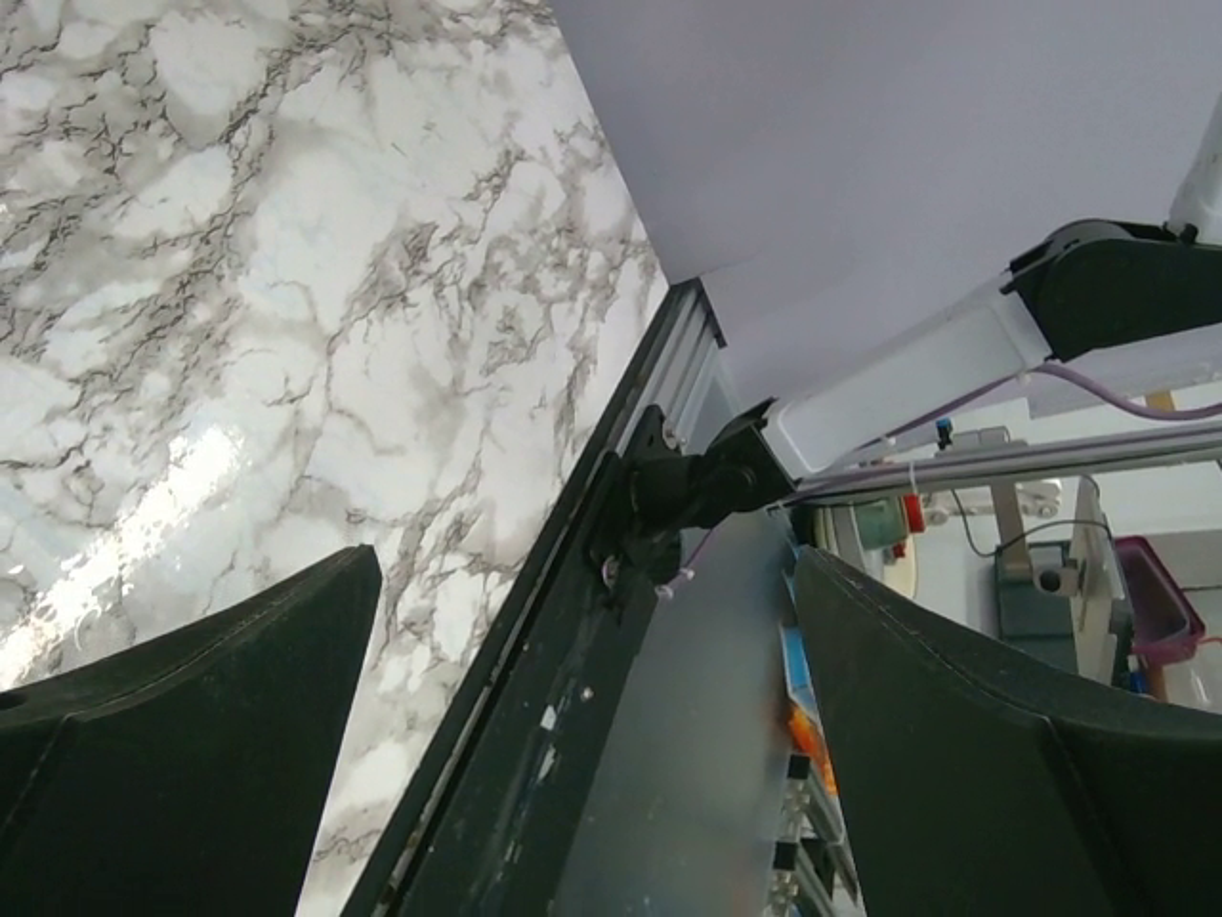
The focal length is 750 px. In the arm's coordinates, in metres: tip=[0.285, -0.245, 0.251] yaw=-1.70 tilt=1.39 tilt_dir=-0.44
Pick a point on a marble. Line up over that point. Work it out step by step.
Marble: pixel (289, 287)
Going straight down, the gripper lands at: (38, 633)
Offset right in the image ≈ 0.069 m
Offset up in the image ≈ 0.179 m
Image right, in the arm's axes = (cos(yaw), sin(yaw)) = (cos(-1.70), sin(-1.70)) = (-0.129, -0.992)
Image up, in the arm's axes = (-sin(yaw), cos(yaw)) = (0.992, -0.129)
Move = offset right × image right + offset up × image up = 0.069 × (-0.129, -0.992) + 0.179 × (0.992, -0.129) = (0.169, -0.092) m
Goal = tip + move = (0.285, -0.245) + (0.169, -0.092) = (0.454, -0.337) m
Distance to move = √(0.169² + (-0.092)²) = 0.192 m
Lined up before moving (within 0.02 m)? 0.192 ≥ 0.02, so no
